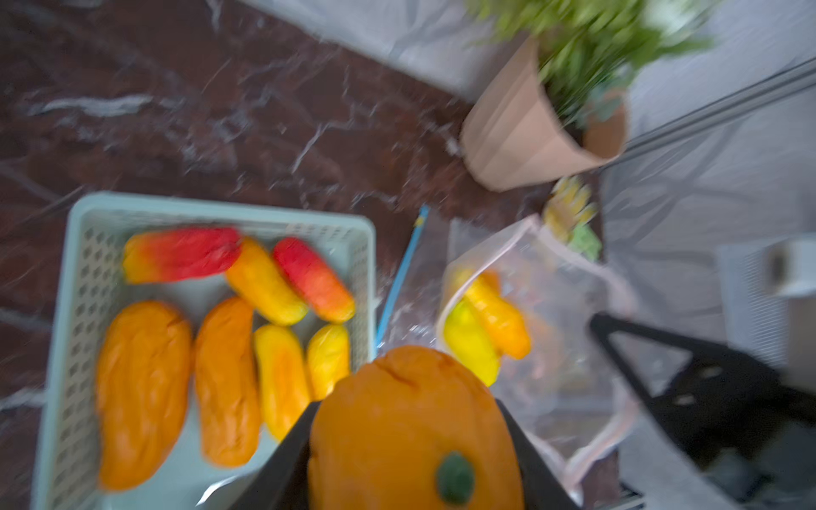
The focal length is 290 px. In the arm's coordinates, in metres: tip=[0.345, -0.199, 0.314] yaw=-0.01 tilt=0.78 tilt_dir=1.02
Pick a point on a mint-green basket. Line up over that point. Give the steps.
Mint-green basket: pixel (109, 216)
Spot straight below the gripper: (406, 415)
Gap right in the picture ≈ -0.169 m
Gap up in the picture ≈ 0.106 m
Picture right, in the arm's axes = (cos(yaw), sin(yaw)) = (cos(-0.01), sin(-0.01)) = (1.000, -0.010)
Picture up, in the arm's axes = (-sin(yaw), cos(yaw)) = (0.010, 1.000)
Move = gap right × picture right + gap up × picture up = -0.169 × (1.000, -0.010) + 0.106 × (0.010, 1.000) = (-0.168, 0.108) m
New position = tip + move = (0.345, -0.199) + (-0.168, 0.108) = (0.177, -0.091) m
Distance to move = √((-0.168)² + 0.108²) = 0.200 m
Lined up already (within 0.02 m)? 0.200 ≥ 0.02, so no
